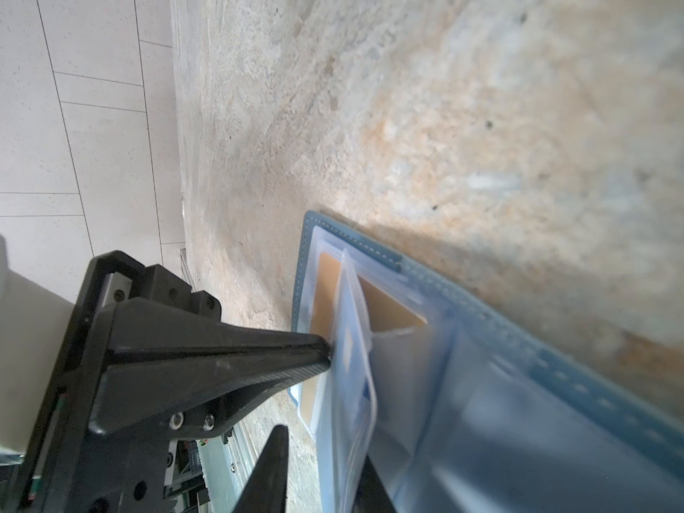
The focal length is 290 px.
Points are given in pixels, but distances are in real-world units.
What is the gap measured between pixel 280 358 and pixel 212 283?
302 millimetres

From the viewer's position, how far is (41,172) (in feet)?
1.43

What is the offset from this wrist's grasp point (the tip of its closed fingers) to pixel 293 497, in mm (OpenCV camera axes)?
(-22, 102, 101)

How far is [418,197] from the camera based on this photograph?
0.294 feet

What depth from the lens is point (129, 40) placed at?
446 millimetres

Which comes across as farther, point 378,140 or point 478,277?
point 378,140

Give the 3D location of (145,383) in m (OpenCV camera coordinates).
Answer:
(-0.066, 0.039, 0.086)

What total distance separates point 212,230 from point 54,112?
0.37 meters

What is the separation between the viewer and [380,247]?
102 mm

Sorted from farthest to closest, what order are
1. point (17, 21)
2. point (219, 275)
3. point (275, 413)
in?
point (17, 21) > point (219, 275) > point (275, 413)

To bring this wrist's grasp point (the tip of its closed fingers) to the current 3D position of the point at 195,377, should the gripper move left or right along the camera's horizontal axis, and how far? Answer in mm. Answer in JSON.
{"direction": "left", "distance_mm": 37}

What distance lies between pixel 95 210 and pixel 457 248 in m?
0.65

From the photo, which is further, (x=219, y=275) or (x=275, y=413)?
(x=219, y=275)

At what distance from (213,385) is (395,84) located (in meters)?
0.11

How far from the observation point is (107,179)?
1.603 ft

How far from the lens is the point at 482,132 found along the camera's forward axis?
0.07m

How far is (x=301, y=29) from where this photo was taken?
0.13 metres

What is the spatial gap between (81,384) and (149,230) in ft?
1.88

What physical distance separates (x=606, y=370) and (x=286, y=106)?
152mm

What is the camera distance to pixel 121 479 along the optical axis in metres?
0.09

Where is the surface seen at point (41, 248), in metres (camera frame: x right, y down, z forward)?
(-0.554, -0.017, 0.468)

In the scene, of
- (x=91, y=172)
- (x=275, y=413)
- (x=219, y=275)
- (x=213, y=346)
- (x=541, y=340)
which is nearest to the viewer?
(x=541, y=340)

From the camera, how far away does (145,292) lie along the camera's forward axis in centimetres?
13.1

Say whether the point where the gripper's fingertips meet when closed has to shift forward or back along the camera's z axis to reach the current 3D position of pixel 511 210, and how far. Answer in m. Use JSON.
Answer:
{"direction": "back", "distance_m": 0.020}

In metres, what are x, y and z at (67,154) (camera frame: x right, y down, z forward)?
(-0.467, -0.163, 0.447)

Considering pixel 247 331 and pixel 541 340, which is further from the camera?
pixel 247 331

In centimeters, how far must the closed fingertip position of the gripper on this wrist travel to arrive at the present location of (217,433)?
5.9
